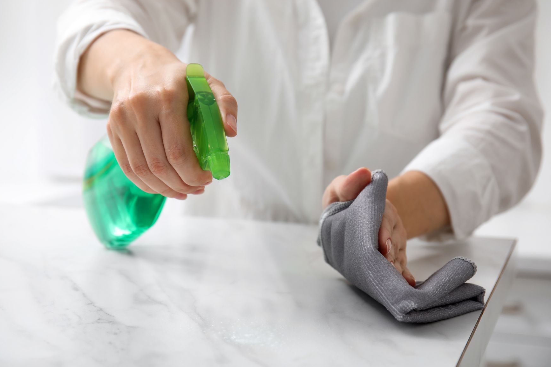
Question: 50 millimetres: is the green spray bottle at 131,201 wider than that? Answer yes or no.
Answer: Yes.

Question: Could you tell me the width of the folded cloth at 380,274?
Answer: ~97 millimetres.

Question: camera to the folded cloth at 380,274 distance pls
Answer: ~537 millimetres.

